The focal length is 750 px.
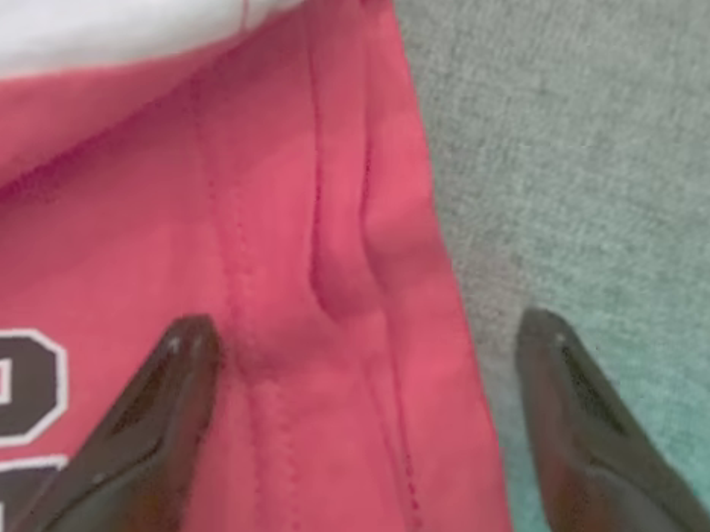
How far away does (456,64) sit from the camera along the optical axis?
12.0 centimetres

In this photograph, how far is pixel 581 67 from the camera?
122mm

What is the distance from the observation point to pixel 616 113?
119 mm

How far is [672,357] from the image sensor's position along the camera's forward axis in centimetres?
10.4

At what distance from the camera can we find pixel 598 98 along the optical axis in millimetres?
120

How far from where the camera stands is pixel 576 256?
10.9 centimetres
